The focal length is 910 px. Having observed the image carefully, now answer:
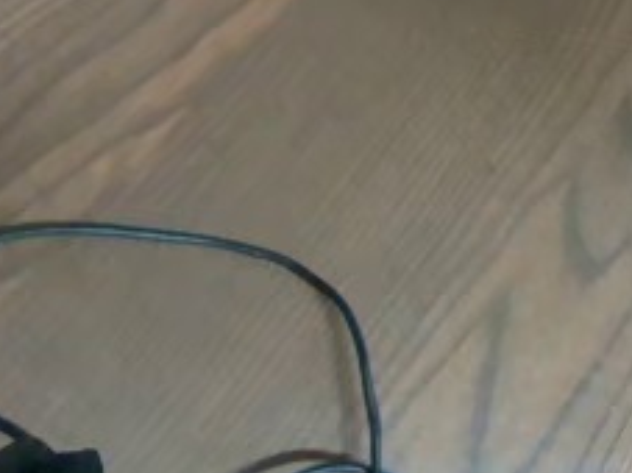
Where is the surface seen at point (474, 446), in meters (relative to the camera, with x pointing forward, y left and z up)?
(0.435, -0.077, -0.101)

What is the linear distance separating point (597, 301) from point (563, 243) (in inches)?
1.43

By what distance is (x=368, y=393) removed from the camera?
429 mm

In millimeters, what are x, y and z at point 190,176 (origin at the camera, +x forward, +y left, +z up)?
(443, 57, 29)

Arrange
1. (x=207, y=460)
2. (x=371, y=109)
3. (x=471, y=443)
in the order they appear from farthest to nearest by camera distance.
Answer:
(x=371, y=109) > (x=471, y=443) > (x=207, y=460)

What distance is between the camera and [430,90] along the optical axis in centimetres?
49.1

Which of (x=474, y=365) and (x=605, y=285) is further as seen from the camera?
(x=605, y=285)

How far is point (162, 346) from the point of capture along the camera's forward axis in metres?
0.415

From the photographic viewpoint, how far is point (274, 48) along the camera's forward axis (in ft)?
1.560

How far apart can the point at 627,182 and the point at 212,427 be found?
0.880ft

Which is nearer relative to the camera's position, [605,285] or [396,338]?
[396,338]

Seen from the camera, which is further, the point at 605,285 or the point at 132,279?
the point at 605,285

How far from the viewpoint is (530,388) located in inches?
17.76

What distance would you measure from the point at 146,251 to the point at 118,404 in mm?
68

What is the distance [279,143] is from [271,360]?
10.8cm

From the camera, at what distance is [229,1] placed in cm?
47.8

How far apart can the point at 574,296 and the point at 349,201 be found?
132 millimetres

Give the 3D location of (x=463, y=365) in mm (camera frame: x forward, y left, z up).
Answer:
(446, -73, -64)

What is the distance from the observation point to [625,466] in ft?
1.477

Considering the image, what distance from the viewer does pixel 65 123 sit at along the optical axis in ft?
1.432

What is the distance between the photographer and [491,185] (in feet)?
1.584

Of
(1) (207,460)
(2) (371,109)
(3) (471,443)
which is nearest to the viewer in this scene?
(1) (207,460)

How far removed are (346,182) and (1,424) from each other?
186mm
